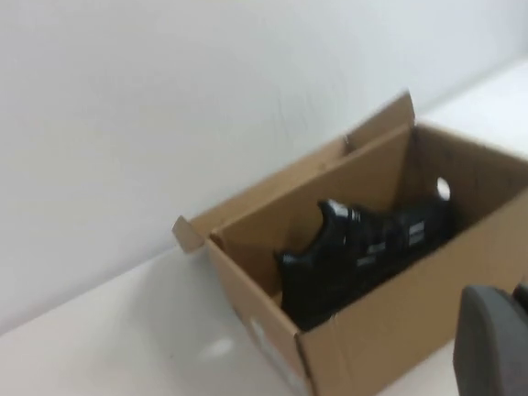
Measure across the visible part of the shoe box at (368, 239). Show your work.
Real span ≈ 34.4 cm
Edges: (246, 328), (496, 147)
Span in the image = √((496 - 246)² + (328 - 147)²) = 309 px
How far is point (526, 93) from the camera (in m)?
0.977
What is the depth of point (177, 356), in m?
0.665
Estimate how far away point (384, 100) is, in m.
0.967
